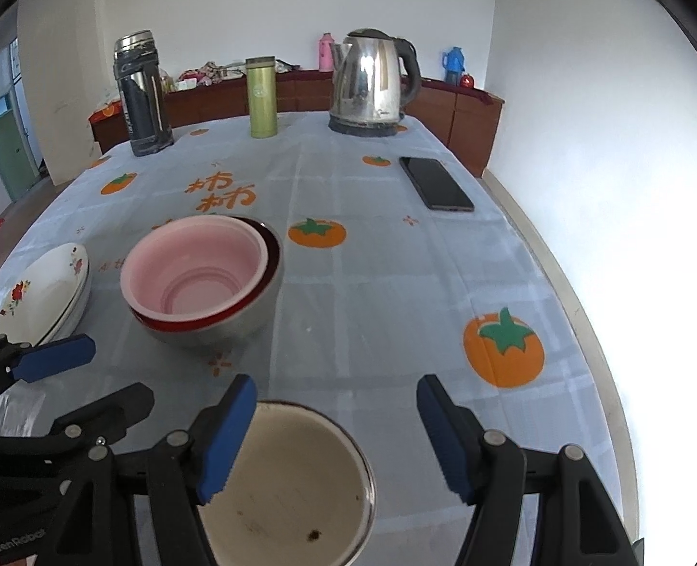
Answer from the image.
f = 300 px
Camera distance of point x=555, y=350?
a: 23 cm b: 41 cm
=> a: 23 cm
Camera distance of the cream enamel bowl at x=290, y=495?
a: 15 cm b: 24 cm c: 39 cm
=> a: 15 cm
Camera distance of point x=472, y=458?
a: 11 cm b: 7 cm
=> b: 7 cm
